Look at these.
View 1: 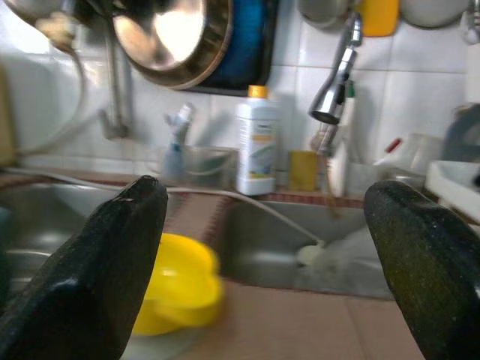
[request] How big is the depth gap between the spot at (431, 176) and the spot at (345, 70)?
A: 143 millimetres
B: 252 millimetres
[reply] A
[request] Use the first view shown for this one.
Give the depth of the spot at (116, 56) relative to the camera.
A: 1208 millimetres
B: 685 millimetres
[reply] B
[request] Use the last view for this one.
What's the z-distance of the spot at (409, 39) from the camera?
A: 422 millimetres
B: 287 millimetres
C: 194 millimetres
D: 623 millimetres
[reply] D
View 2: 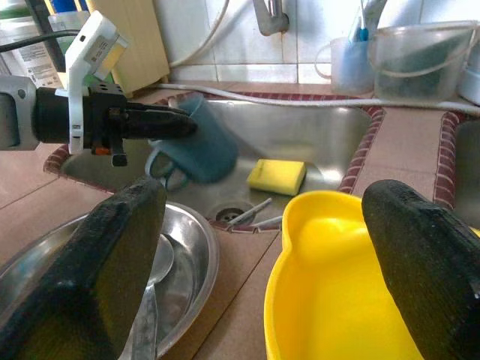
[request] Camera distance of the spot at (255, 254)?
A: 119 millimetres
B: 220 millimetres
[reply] B
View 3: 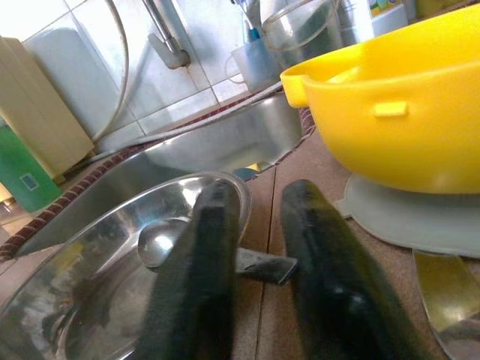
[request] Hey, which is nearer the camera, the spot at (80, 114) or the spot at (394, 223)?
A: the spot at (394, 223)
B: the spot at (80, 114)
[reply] A
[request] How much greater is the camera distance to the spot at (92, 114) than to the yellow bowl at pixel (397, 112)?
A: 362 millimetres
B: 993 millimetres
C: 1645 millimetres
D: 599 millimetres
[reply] D
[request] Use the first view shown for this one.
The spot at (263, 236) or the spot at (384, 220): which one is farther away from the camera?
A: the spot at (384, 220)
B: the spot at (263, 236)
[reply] B
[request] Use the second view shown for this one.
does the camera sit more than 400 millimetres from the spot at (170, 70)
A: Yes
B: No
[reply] A
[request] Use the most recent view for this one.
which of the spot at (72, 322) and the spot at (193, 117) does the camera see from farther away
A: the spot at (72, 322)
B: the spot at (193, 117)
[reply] B
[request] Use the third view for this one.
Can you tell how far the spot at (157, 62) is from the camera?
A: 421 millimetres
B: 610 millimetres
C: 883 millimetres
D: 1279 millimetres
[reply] B
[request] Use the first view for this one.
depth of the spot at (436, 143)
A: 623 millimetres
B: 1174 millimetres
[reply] A
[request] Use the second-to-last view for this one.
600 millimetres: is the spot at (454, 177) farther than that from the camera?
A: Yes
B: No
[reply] B
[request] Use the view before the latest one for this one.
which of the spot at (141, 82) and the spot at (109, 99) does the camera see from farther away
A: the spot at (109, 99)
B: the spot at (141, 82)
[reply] B
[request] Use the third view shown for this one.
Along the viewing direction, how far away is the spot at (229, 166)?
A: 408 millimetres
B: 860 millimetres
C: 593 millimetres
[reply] C
